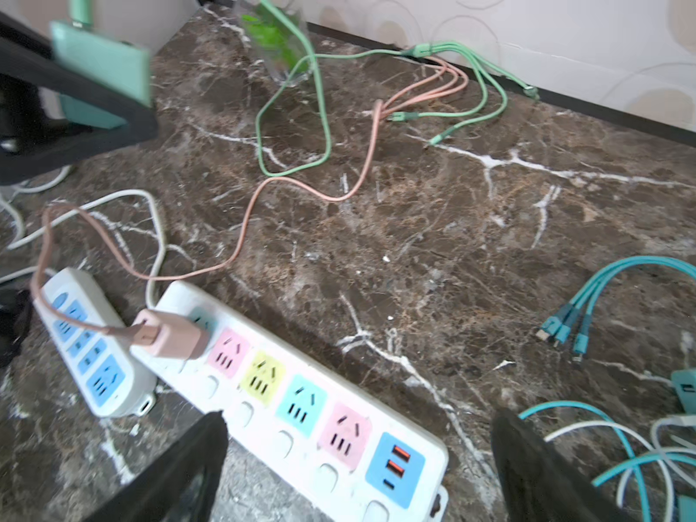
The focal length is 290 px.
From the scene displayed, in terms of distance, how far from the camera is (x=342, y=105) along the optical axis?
388 millimetres

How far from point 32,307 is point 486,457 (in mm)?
544

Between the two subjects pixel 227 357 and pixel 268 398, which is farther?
pixel 227 357

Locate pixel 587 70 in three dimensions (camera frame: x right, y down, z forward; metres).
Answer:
(0.265, -0.197, 0.313)

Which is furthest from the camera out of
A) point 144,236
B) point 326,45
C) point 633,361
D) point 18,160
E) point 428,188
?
point 326,45

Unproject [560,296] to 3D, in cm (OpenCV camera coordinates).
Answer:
(18.7, 2.9, 25.0)

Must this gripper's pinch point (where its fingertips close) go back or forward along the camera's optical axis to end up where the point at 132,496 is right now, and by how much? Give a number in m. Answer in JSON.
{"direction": "back", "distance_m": 0.032}

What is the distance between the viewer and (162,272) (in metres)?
0.359

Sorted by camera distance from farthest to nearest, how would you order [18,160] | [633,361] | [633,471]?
[633,361] > [633,471] > [18,160]

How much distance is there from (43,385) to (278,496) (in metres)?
0.306

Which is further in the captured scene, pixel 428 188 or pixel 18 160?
pixel 428 188

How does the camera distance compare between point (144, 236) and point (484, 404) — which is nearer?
point (484, 404)

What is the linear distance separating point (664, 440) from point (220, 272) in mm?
413

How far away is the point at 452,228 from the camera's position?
0.966 feet

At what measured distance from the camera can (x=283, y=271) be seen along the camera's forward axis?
32.2 cm

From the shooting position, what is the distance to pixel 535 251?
26.8 cm

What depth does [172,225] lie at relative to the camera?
38.2cm

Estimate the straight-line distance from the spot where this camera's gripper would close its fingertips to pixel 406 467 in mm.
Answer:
148

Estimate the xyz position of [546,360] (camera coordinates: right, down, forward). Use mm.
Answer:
(164, 77, 236)

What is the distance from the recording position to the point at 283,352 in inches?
10.18

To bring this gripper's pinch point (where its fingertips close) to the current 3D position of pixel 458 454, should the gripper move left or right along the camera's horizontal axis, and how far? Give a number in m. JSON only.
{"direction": "right", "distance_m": 0.084}

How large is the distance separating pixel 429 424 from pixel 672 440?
169mm

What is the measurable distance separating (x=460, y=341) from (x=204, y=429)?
0.223 m

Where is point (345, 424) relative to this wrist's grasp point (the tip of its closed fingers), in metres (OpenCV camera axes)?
(-0.006, 0.068, 0.132)

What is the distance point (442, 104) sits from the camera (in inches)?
13.86

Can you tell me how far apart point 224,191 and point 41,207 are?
310 mm

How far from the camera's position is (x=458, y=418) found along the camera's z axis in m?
0.237
